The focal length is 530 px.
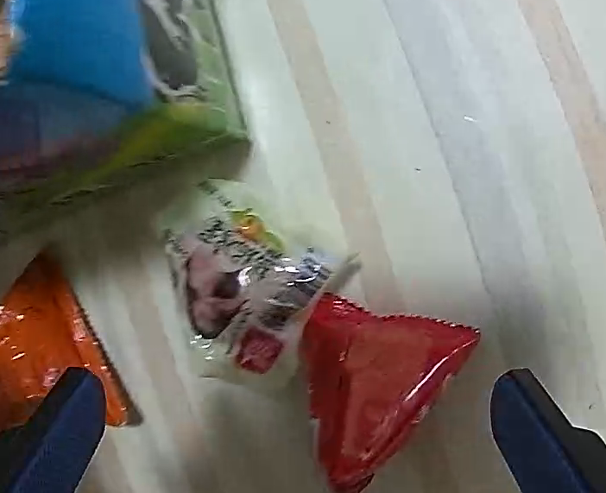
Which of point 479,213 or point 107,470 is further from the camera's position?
point 107,470

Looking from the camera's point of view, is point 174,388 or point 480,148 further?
point 174,388

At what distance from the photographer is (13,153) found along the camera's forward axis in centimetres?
12.1

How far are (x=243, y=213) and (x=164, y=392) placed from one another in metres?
0.080

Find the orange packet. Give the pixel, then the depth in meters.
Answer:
(25, 359), 0.207 meters

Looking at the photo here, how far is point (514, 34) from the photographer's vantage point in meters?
0.154

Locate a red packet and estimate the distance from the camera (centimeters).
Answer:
(379,402), 16.2 centimeters

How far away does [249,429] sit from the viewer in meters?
0.193

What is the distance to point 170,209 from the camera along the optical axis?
0.637 ft

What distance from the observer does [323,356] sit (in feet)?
0.559

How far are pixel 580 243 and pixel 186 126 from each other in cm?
12.8

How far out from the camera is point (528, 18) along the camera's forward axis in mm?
152

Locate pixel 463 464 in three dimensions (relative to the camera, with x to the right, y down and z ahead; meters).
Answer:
(0.057, 0.077, 0.172)

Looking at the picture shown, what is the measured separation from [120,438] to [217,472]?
0.154 ft

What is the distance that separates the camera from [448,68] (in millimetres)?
162

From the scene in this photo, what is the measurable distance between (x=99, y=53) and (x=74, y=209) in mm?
112

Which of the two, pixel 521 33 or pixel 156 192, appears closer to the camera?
pixel 521 33

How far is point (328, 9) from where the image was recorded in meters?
0.173

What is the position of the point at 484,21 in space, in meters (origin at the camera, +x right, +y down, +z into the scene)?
(0.060, -0.073, 0.157)
